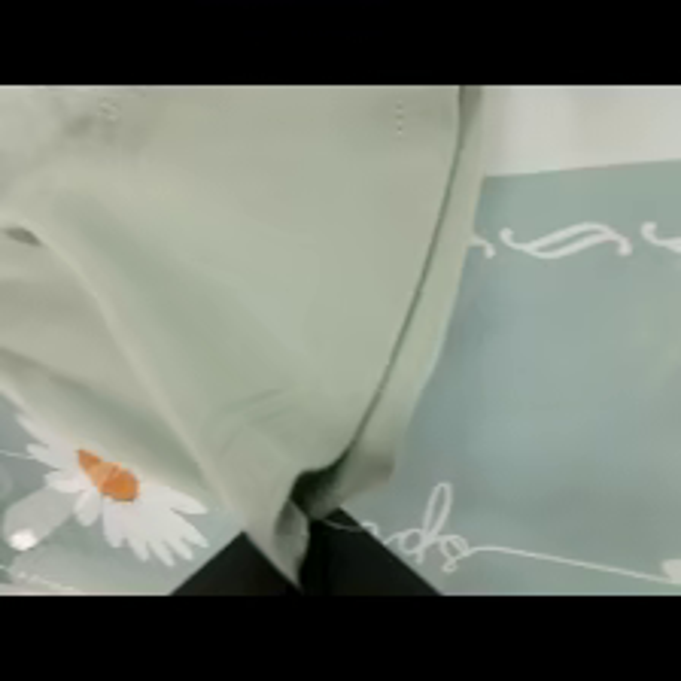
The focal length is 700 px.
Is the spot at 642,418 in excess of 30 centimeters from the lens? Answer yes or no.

No

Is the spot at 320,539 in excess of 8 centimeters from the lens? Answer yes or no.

Yes

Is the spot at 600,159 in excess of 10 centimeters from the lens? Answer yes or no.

Yes

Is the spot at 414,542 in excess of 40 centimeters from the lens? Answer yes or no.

No

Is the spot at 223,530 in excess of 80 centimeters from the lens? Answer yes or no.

No

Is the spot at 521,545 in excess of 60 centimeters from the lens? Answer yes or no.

No

